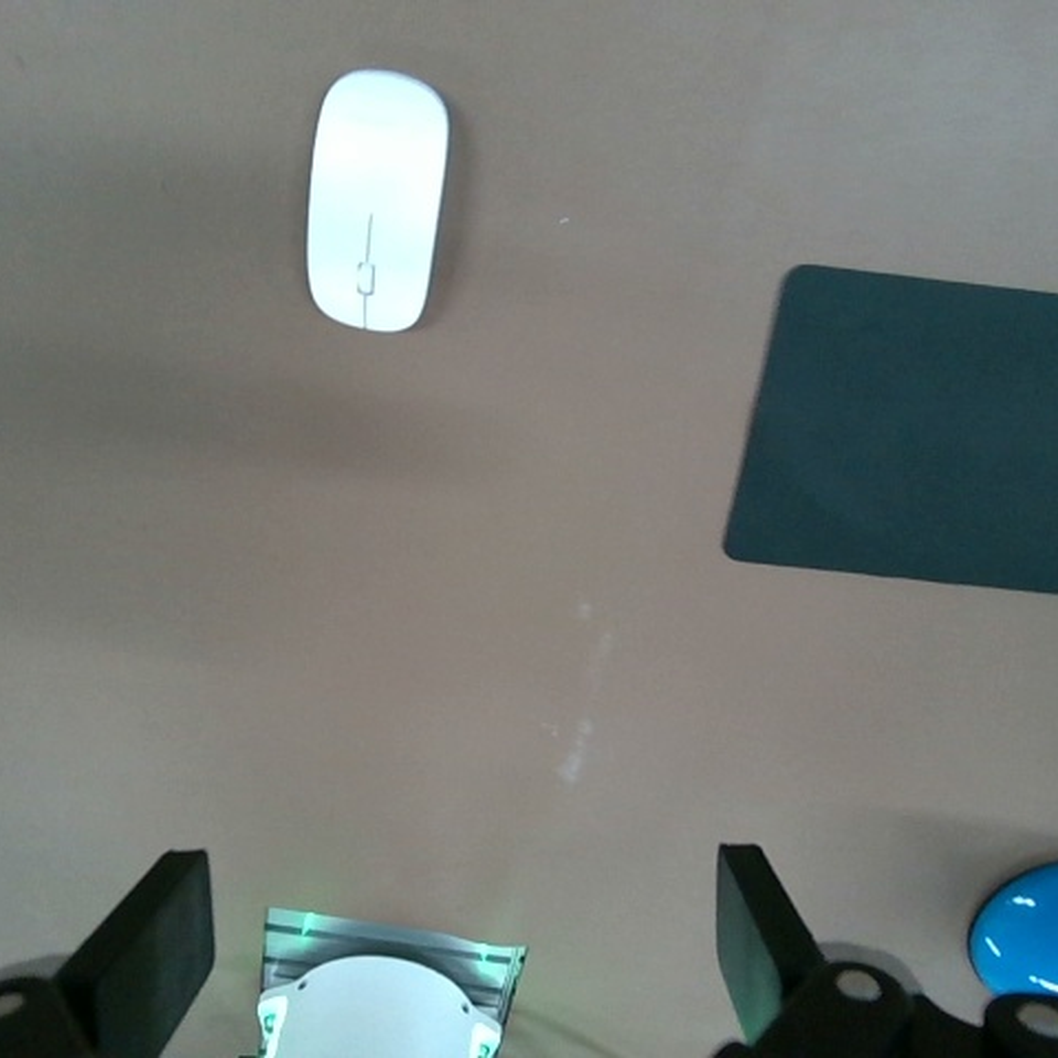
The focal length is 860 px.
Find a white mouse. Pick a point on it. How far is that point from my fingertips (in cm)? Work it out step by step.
Where the fingertips would meet: pixel (469, 861), depth ≈ 16.4 cm
White mouse: pixel (380, 133), depth ≈ 37.6 cm
Forward = object depth − fingertip depth = 37.6 − 16.4 = 21.2 cm
Right of the fingertips ≈ -5.3 cm
Down from the fingertips ≈ -24.2 cm
Total distance = √(forward² + right² + down²) = √(21.2² + (-5.3)² + (-24.2)²) = 32.6 cm
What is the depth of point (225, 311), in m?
0.43
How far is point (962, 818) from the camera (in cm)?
57.7
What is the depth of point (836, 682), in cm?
52.5
